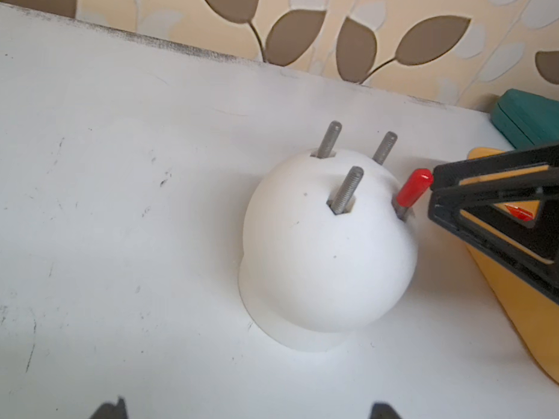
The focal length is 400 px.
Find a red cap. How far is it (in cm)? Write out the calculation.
Position in the image: (419, 180)
Endpoints: (400, 206), (428, 170)
Size in pixels = √((428 - 400)² + (206 - 170)²) = 46 px
Actual size ≈ 2.4 cm
Depth = focal length × actual size / size in pixels = 400 × 2.4 / 46 = 20.9 cm
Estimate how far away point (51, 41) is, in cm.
46.9
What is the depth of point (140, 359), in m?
0.249
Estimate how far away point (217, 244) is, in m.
0.329
